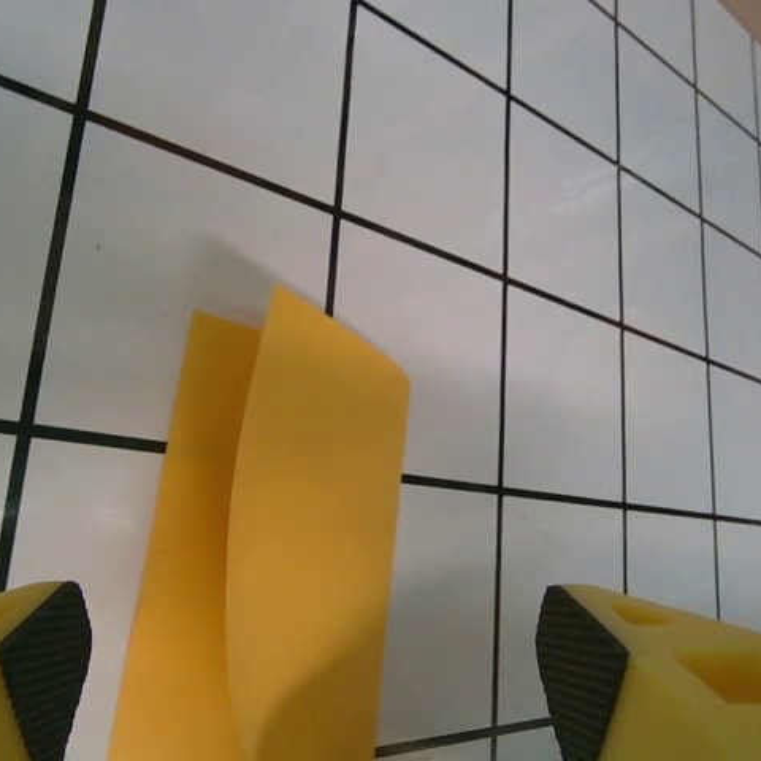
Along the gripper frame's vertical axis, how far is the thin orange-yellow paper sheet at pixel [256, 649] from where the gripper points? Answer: 95 mm down.
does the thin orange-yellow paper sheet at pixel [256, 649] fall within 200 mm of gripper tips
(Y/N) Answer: Y.
